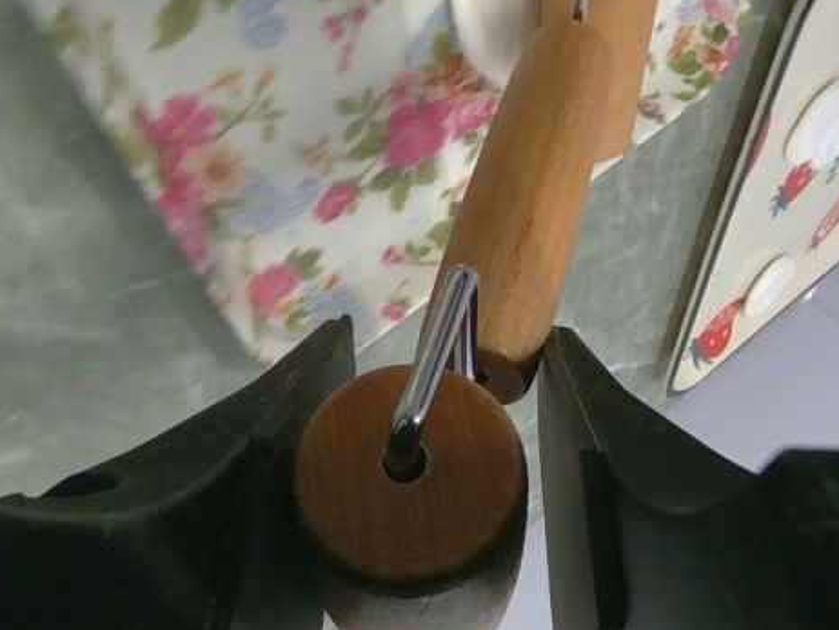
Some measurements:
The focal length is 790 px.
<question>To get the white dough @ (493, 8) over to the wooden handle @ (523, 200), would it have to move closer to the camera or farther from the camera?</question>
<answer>closer</answer>
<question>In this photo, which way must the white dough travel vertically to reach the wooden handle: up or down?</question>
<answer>down</answer>
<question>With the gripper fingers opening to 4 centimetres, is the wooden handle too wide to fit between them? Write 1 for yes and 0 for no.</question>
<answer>0</answer>
